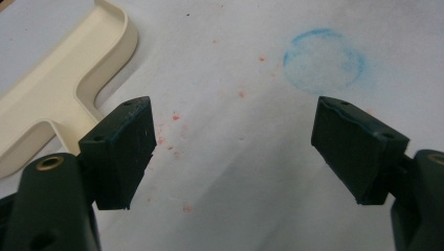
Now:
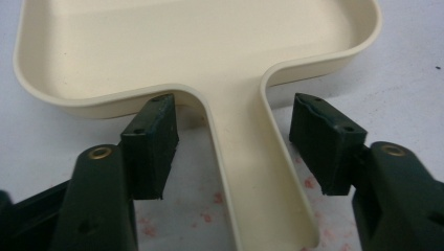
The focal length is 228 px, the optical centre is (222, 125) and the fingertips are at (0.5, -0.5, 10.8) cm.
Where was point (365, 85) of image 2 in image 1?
[152, 49]
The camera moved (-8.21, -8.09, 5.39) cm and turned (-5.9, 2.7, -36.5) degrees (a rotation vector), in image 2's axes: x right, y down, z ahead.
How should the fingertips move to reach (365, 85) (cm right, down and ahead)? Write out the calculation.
In image 1: (152, 49)
Lens distortion: small
Corrected for the turn = (152, 49) rotated by (5.9, -2.7, 36.5) degrees = (207, -10)
Disparity in x = 207 - 365 = -158 px
Pixels from centre = 207 - 222 = -15 px
Depth = (focal length · move right - pixels from centre · move ahead) / disparity = (228 · (-8.21) - (-15) · 5.39) / (-158) = (-1871.88 - (-80.85)) / (-158) = -1791.03 / (-158) = 11.3 cm
Right of the camera = (x - centre x) · depth / focal length = (365 - 222) · 11.3 / 228 = 7.1 cm
Down from the camera = (y - centre y) · depth / focal length = (85 - 125) · 11.3 / 228 = -2.0 cm
From the fingertips = (right, down, depth) - fingertips = (7.1, -2.0, 11.3) - (0.5, -0.5, 10.8) = (6.6, -1.5, 0.5) cm
Between the fingers? no
